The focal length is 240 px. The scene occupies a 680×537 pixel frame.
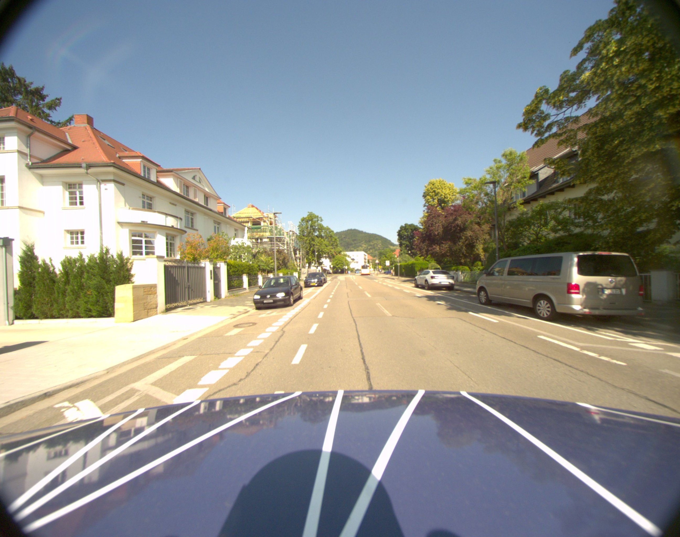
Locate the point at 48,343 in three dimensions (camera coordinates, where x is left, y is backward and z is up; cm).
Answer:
(781, -638, -194)

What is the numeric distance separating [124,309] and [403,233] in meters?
55.6

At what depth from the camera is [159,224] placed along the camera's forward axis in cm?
1648

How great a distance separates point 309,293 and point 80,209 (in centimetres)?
1525

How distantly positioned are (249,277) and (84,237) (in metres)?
10.1

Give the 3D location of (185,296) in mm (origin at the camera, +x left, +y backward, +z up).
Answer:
(7261, -11091, -1188)

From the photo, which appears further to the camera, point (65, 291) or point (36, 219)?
point (36, 219)

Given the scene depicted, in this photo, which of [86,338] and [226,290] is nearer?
[86,338]

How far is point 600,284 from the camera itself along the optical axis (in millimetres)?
5901

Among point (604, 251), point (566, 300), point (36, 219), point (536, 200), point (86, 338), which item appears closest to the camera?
point (566, 300)

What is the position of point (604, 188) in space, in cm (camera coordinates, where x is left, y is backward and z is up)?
(-894, -812, 282)

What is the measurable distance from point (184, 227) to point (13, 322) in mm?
14367

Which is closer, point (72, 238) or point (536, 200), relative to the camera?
point (72, 238)

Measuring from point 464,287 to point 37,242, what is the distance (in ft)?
95.0

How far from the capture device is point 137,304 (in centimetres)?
839

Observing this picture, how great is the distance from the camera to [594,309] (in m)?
5.88

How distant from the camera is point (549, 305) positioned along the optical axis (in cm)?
662

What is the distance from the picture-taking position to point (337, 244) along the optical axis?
228 ft

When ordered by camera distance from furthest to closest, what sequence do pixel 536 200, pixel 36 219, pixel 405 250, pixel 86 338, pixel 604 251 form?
1. pixel 405 250
2. pixel 536 200
3. pixel 36 219
4. pixel 604 251
5. pixel 86 338

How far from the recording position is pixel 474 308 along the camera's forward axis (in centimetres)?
1002

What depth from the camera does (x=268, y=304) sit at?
411 inches

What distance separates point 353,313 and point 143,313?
7628mm

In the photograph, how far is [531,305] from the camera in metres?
7.16
